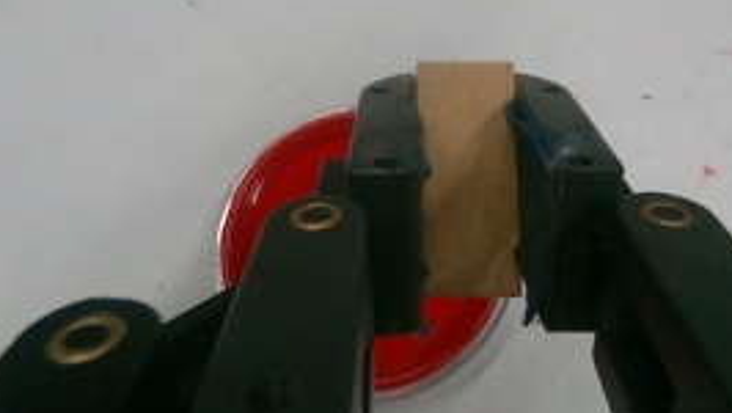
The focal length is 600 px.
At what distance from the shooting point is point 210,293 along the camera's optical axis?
0.575 ft

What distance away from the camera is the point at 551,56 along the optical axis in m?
0.186

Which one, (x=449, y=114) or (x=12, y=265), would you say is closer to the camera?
(x=449, y=114)

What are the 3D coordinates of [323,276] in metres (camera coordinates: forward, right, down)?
(0.069, -0.005, 0.008)

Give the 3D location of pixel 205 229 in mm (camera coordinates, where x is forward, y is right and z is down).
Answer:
(181, -46, 6)

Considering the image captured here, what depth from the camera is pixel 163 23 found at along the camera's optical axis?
201mm

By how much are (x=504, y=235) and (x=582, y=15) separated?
121 mm

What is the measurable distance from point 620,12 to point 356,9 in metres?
0.088

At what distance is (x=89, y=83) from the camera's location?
0.197m

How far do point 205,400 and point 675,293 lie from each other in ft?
0.158

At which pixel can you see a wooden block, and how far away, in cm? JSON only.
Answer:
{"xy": [469, 172], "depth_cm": 10.2}

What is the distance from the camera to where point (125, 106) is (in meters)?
0.194

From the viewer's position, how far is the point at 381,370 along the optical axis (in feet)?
0.497

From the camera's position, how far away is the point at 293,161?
0.169 meters

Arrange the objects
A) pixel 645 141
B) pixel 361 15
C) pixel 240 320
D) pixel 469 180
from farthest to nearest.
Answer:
1. pixel 361 15
2. pixel 645 141
3. pixel 469 180
4. pixel 240 320

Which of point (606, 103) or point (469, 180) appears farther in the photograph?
point (606, 103)

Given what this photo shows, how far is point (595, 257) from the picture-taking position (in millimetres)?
84

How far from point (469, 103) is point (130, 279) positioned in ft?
0.393
